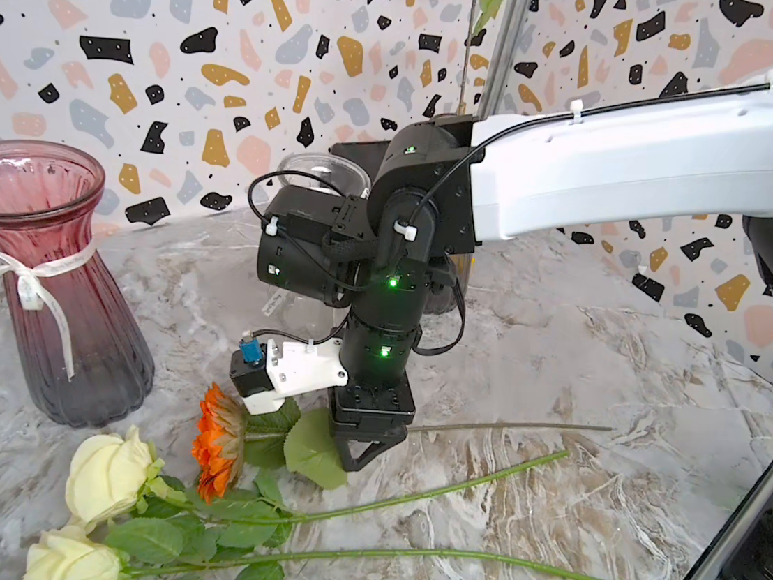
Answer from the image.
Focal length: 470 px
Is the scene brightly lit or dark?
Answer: The scene is brightly lit, with most things easy to make out.
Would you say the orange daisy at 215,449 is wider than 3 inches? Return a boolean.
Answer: false
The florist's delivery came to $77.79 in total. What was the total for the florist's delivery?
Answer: $77.79
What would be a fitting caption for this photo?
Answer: A robot arm reaches down among cut flowers on a marbled surface.
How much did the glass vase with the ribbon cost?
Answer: The photo can't tell us what the vase cost.
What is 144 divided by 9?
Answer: 16
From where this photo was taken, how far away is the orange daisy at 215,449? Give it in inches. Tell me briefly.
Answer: From the lens, the orange daisy at 215,449 is about 14.1 inches away.
